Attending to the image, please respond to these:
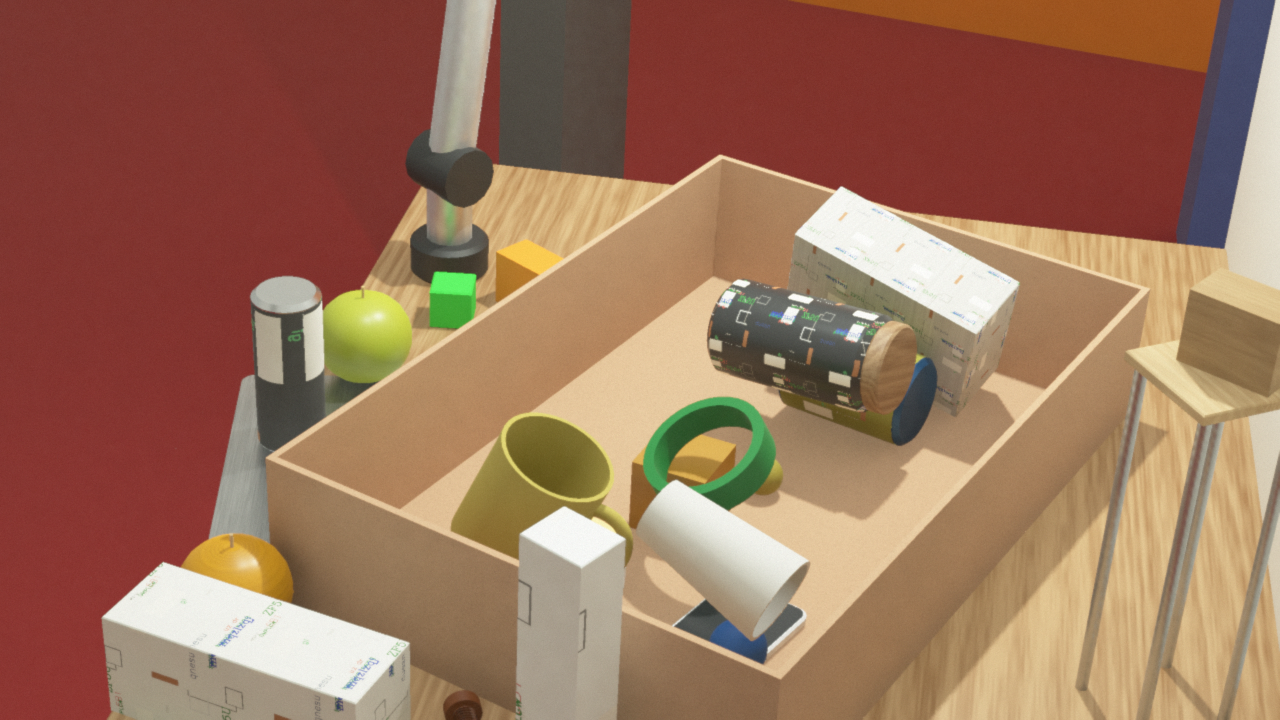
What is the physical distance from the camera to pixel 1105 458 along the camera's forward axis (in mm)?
1739

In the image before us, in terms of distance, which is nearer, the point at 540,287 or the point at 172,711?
the point at 172,711

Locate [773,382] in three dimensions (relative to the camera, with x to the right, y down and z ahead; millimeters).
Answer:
(103, 17, 1677)

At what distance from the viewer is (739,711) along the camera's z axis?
1.323 meters

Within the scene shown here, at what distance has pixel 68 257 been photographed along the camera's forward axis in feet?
11.804

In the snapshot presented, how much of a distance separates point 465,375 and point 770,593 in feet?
1.174

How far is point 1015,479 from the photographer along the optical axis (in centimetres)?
158.0

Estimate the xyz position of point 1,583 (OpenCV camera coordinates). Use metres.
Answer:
(-0.832, 0.291, 2.836)

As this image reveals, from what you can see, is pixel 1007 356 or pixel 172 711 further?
pixel 1007 356

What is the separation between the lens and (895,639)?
1457 millimetres

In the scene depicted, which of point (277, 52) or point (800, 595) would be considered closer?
point (800, 595)

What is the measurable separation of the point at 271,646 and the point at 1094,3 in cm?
347.4

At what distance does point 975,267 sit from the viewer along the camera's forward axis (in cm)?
172.9

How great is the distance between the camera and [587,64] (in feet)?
9.854

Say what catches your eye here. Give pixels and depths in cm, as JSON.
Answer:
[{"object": "cup", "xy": [723, 558], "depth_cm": 141.4}, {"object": "can", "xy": [287, 359], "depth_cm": 164.0}]

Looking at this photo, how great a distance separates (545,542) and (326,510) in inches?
9.89

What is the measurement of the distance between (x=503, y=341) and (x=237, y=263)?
2010 millimetres

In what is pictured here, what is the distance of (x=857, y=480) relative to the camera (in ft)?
5.546
